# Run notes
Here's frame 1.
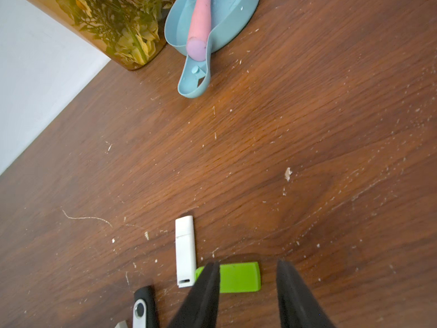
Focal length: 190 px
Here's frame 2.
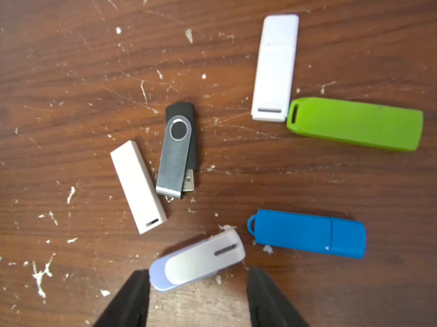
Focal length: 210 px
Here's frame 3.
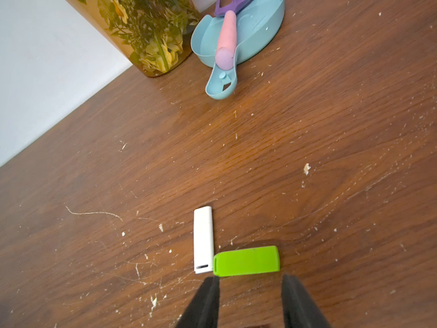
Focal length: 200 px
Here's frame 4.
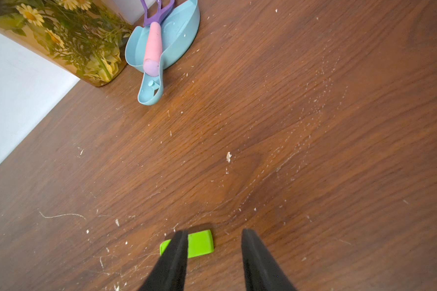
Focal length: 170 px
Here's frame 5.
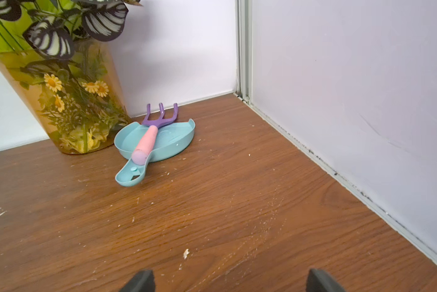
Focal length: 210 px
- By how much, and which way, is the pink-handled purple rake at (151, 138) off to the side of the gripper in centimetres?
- 13.0 cm left, approximately.
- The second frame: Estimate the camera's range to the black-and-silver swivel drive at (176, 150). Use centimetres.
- Around 13.6 cm.
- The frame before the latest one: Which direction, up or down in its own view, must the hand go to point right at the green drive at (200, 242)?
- Go down to aim at the green drive at (200, 242).
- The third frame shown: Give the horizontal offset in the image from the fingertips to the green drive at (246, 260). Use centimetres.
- Probably 0.3 cm right.
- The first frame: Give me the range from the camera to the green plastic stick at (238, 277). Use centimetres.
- Looks like 14.7 cm.
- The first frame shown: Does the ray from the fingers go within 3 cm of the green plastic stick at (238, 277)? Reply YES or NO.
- NO
